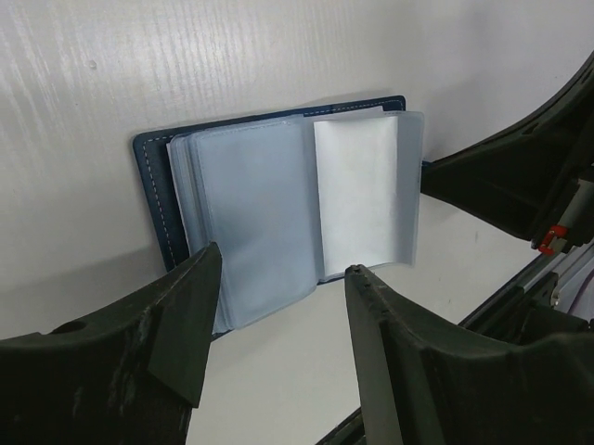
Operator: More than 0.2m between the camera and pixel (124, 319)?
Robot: no
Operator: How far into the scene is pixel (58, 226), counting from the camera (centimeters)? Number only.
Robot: 13.5
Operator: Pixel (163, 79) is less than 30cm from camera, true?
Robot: yes
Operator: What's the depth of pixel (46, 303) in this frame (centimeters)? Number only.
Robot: 13.8
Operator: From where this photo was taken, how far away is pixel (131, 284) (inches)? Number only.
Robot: 6.1
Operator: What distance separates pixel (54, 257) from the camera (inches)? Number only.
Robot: 5.3
